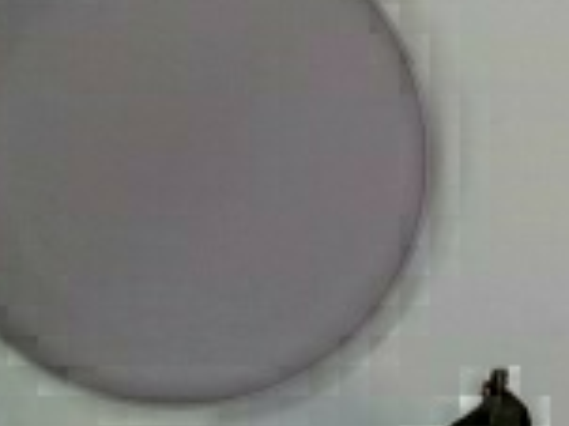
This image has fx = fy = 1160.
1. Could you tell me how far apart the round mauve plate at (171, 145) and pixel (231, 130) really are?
The Euclidean distance from the round mauve plate at (171, 145) to pixel (231, 130) measures 1.1 in.
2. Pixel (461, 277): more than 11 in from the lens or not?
yes
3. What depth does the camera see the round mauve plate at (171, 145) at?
Along the camera's viewing axis, the round mauve plate at (171, 145) is 21.0 in out.
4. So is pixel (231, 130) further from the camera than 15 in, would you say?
yes
